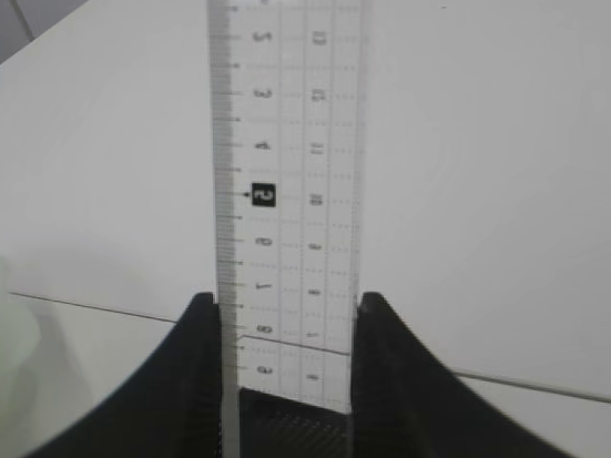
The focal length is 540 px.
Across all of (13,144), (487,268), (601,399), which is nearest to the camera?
(601,399)

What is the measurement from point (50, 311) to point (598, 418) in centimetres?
32.6

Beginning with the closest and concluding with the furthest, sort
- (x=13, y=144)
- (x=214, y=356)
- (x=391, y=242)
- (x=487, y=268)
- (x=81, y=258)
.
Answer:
(x=214, y=356)
(x=487, y=268)
(x=391, y=242)
(x=81, y=258)
(x=13, y=144)

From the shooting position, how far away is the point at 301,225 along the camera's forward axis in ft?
0.363

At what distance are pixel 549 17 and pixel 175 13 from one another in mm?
481

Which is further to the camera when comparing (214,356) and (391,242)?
(391,242)

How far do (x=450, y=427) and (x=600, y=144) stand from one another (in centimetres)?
38.2

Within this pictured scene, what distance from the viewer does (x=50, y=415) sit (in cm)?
31.0

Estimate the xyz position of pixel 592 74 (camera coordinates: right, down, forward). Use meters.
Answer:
(0.239, -0.129, 0.456)

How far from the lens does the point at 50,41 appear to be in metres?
0.760

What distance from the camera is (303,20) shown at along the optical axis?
0.098 m

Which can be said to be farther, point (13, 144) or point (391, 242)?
point (13, 144)

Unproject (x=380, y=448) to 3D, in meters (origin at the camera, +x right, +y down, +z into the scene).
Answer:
(0.011, 0.033, 0.085)

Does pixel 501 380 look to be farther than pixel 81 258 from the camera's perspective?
No

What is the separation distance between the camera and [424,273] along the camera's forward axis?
13.25 inches

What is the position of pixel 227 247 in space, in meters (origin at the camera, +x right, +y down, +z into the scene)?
(-0.016, 0.004, 0.113)

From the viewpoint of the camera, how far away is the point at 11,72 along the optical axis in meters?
0.701

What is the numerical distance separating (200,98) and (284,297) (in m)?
0.473

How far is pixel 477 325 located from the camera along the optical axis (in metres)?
0.304

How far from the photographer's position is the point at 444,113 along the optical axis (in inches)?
17.88

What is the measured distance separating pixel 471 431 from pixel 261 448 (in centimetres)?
6.9

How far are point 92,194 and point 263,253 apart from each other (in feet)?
1.276

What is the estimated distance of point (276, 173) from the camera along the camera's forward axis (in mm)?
107
